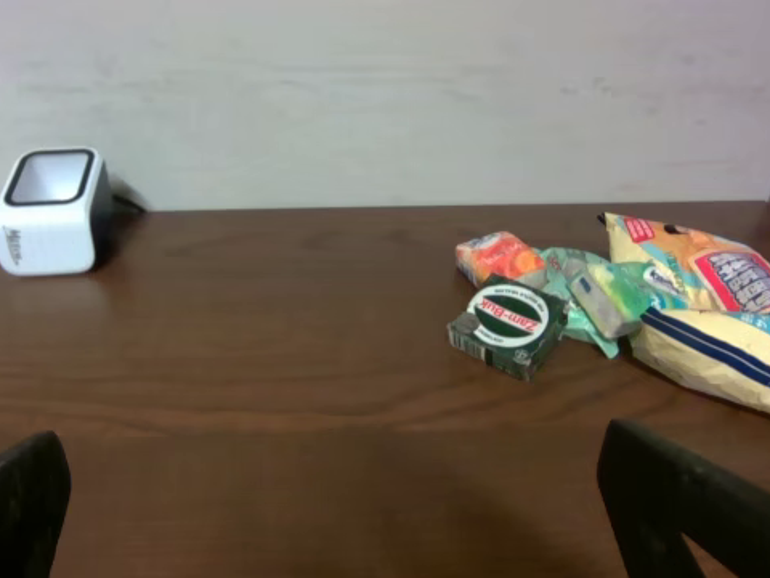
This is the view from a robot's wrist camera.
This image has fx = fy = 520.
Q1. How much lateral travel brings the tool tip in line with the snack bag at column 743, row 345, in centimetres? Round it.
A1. My estimate is 25 centimetres right.

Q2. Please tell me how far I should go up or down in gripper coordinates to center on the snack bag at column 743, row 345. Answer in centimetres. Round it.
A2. It's 9 centimetres down.

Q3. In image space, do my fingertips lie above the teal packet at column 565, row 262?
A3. No.

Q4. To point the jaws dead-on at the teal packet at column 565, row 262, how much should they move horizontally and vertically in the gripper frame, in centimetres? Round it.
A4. Go 20 centimetres right and 9 centimetres down.

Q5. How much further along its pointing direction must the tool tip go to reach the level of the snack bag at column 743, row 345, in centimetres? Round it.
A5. About 20 centimetres.

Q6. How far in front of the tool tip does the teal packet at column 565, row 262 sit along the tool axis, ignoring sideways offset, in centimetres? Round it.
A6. Something like 33 centimetres.

